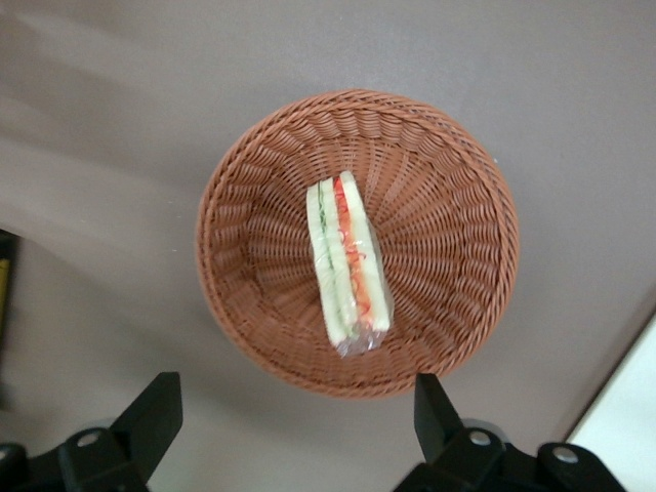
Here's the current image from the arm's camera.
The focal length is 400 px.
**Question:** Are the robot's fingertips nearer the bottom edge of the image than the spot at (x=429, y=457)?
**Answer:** No.

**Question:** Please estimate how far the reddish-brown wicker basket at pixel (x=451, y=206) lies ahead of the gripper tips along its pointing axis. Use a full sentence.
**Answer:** Moving straight along its axis, the tool tip reaches the level of the reddish-brown wicker basket at pixel (x=451, y=206) after 9.2 inches.

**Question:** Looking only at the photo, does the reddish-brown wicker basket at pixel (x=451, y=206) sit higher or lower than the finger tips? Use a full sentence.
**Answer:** In the photo, the reddish-brown wicker basket at pixel (x=451, y=206) appears higher than the finger tips.

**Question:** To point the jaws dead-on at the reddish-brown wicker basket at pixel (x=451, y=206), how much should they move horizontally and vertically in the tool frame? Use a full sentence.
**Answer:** The gripper is lined up with the reddish-brown wicker basket at pixel (x=451, y=206) once it moves 5.1 inches to the right and 2.3 inches up.

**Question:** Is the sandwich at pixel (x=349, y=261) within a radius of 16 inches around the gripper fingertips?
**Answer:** Yes

